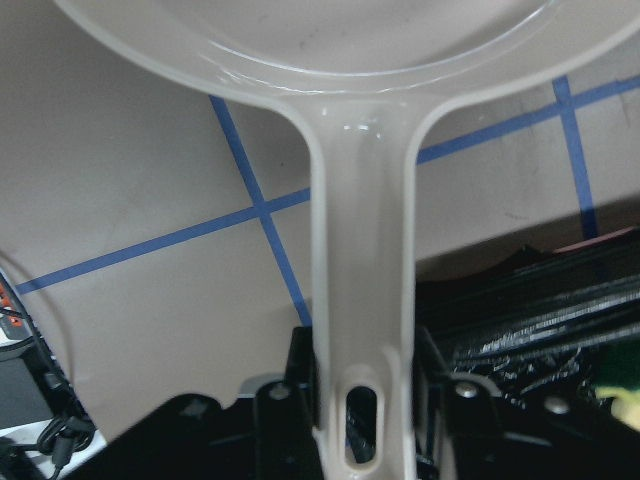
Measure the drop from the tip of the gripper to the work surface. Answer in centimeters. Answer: 22.0 cm.
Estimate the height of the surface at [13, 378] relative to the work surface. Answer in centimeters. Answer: 0.0 cm.
